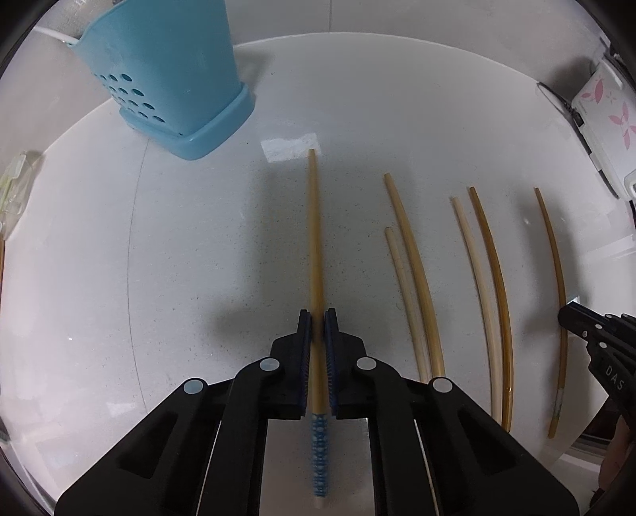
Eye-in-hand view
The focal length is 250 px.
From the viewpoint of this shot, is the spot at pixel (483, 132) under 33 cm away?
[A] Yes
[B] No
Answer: [A]
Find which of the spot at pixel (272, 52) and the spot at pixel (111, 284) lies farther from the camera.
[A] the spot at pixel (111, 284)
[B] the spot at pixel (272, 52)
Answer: [B]
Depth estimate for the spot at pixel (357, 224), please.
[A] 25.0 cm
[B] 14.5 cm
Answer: [B]
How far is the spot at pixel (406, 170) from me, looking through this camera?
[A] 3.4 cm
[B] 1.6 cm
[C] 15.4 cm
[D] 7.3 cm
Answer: [C]
